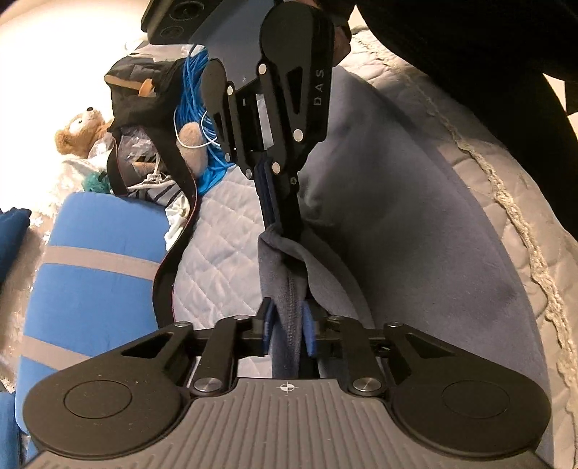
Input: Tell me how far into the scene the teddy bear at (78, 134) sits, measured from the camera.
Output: 26.3in.
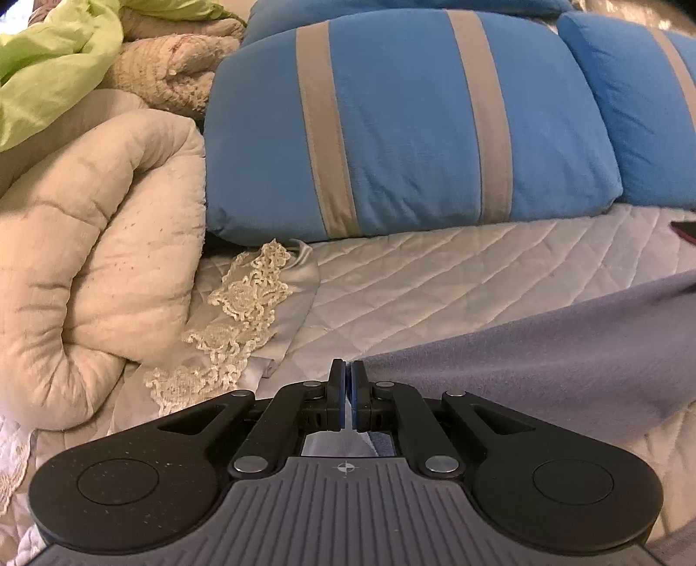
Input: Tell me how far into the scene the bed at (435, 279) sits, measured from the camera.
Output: 12.4in.
